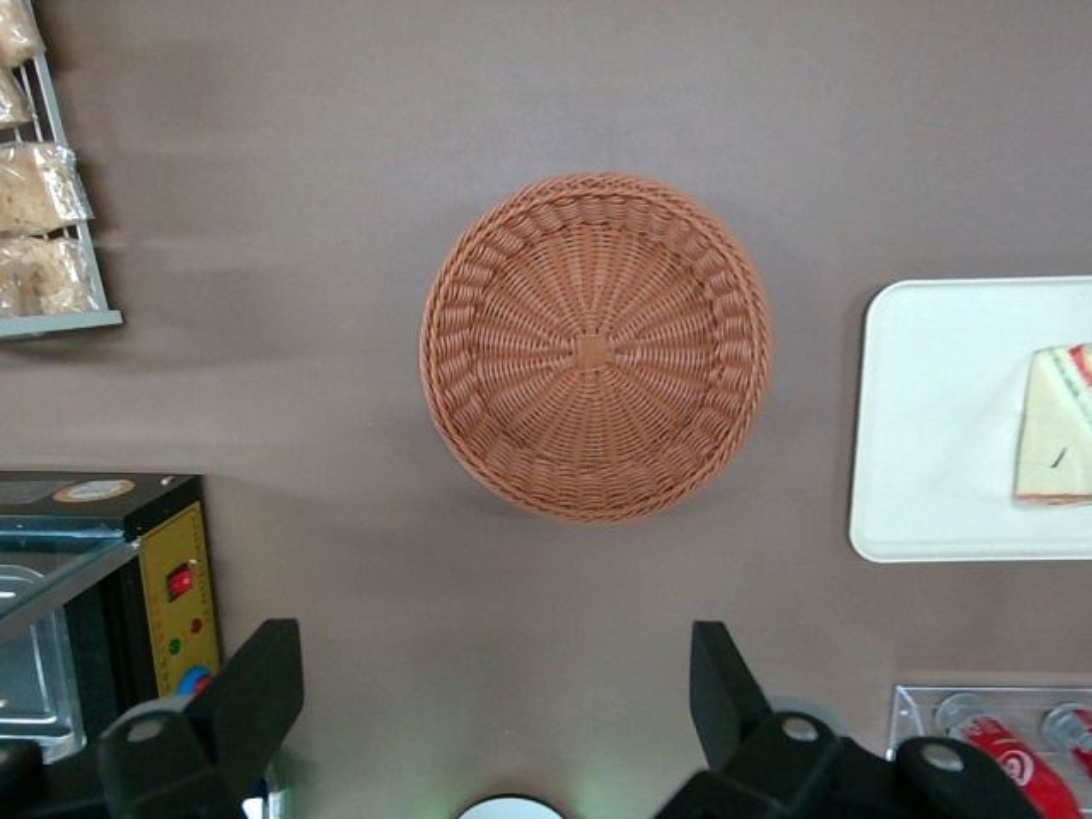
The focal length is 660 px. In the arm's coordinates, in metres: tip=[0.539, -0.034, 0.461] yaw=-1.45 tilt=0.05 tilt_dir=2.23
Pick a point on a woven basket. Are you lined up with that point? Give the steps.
Woven basket: pixel (598, 347)
Going straight down, the gripper lands at: (553, 383)
Error right in the picture ≈ 0.040 m
Error up in the picture ≈ 0.032 m
Picture right, in the arm's axes = (cos(yaw), sin(yaw)) = (cos(-1.45), sin(-1.45)) = (0.121, -0.993)
Picture up, in the arm's axes = (-sin(yaw), cos(yaw)) = (0.993, 0.121)
Move = error right × picture right + error up × picture up = 0.040 × (0.121, -0.993) + 0.032 × (0.993, 0.121) = (0.037, -0.036) m
New position = tip + move = (0.539, -0.034) + (0.037, -0.036) = (0.576, -0.070) m
Length of the move = √(0.037² + (-0.036)²) = 0.052 m
Lined up (within 0.02 m)? 0.052 ≥ 0.02, so no
